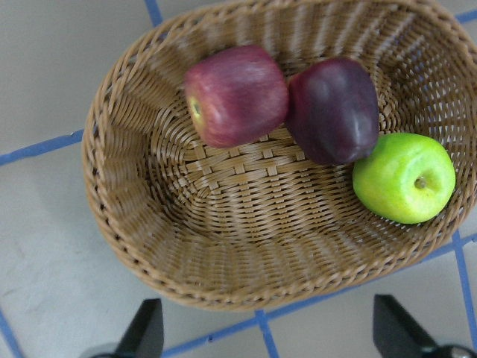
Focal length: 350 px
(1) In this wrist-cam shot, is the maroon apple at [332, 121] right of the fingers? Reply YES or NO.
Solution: YES
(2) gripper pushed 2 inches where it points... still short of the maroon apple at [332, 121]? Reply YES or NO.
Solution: YES
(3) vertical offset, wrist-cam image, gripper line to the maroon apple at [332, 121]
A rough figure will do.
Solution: Up: 4 inches
